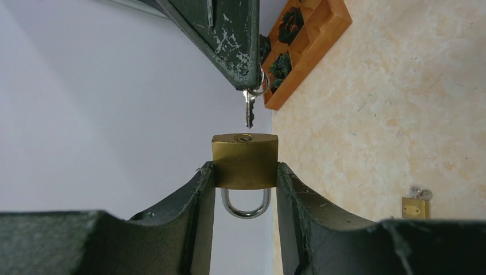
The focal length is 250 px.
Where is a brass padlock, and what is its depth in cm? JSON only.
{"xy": [245, 152], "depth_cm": 13.2}
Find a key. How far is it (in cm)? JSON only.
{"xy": [250, 97], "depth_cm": 13.1}
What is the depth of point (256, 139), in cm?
13.4
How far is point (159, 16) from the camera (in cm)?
82.9
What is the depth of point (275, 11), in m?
0.83
